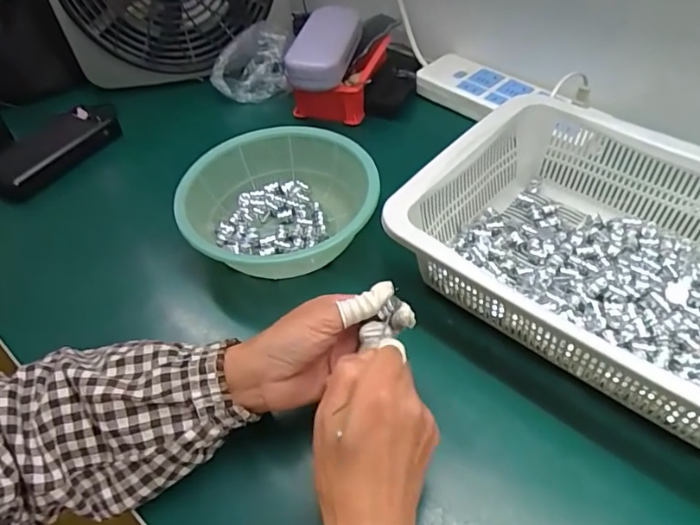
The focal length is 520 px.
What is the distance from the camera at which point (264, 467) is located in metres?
0.380

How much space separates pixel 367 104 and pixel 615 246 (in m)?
0.355

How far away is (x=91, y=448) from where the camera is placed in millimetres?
350

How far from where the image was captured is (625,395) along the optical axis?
369 millimetres

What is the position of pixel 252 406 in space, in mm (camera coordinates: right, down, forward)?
(-66, 98, 351)

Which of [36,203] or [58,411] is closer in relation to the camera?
[58,411]

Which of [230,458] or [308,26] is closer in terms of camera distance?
[230,458]

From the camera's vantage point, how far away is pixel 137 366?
357mm

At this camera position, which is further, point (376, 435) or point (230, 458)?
point (230, 458)

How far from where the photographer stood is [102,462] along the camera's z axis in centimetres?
34.8

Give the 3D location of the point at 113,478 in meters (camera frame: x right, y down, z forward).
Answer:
(-0.157, 0.144, 0.344)

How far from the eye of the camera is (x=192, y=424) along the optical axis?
34.4 centimetres

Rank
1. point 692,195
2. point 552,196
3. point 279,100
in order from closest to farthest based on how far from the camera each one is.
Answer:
point 692,195 → point 552,196 → point 279,100

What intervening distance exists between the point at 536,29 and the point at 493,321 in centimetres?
44.9

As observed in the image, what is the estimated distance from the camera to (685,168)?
45.4 cm

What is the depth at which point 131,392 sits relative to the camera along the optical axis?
340 mm

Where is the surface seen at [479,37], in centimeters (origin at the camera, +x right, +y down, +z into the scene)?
(18.7, -32.5, 74.5)

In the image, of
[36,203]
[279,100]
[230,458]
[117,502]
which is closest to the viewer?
[117,502]

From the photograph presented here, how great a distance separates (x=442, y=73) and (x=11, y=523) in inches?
25.19

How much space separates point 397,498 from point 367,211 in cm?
24.9

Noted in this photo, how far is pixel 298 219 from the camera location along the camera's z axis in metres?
0.533

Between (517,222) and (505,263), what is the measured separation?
2.31 inches

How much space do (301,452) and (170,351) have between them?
0.398ft
